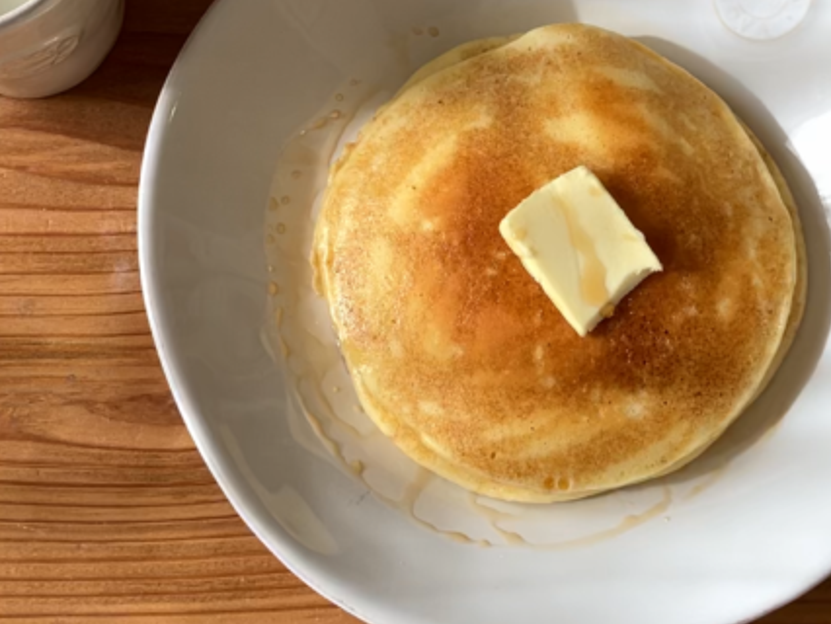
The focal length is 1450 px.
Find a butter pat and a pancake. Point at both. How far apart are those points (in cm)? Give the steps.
Butter pat: pixel (578, 246), depth ~ 38.6 cm
Pancake: pixel (500, 320), depth ~ 39.6 cm
Difference across the image ~ 2.9 cm
Depth difference = 39.6 - 38.6 = 1.0 cm
Straight-line distance = sqrt(difference across the image**2 + depth difference**2) = sqrt(2.9**2 + 1.0**2) = 3.1 cm
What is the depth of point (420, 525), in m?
0.41
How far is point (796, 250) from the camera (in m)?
0.42
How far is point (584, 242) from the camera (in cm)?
38.6
